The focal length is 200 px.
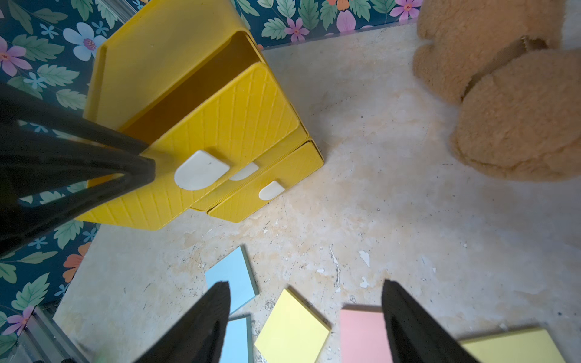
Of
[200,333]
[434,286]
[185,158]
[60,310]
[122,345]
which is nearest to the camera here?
[200,333]

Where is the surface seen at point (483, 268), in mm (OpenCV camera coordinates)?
(199, 93, 221)

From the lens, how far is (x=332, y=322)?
256 millimetres

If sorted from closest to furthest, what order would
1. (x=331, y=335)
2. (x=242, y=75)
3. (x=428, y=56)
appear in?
(x=242, y=75), (x=331, y=335), (x=428, y=56)

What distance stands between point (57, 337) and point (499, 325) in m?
0.772

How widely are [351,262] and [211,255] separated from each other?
244 mm

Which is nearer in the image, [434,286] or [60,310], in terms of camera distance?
[434,286]

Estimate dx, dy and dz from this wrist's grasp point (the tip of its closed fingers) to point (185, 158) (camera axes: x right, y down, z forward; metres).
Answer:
(-0.101, -0.066, 0.084)

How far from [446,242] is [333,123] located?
0.233 m

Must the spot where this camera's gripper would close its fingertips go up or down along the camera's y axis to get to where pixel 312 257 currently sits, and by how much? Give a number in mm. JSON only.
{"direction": "down", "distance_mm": 58}

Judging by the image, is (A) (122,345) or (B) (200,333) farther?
(A) (122,345)

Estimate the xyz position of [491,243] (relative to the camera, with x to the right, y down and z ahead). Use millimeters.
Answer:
(213, 70, 225)

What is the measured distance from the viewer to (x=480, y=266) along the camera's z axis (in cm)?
22.2

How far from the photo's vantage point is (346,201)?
30.4 centimetres

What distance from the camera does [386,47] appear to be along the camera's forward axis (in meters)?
0.383

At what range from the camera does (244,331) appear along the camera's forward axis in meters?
0.284

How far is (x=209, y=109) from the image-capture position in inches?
6.22

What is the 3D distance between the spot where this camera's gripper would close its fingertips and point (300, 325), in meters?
0.214

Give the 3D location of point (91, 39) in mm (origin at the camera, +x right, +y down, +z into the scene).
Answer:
(-546, -334, 530)

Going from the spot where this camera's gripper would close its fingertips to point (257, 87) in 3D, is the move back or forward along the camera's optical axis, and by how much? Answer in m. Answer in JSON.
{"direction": "forward", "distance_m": 0.066}

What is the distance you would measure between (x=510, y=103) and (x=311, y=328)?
1.016 feet

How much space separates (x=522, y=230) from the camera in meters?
0.220

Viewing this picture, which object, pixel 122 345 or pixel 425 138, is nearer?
pixel 425 138

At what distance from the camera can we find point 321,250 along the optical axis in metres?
0.292

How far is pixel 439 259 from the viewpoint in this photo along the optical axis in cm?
23.8

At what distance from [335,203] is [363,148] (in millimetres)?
94

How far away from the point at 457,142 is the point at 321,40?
0.359m
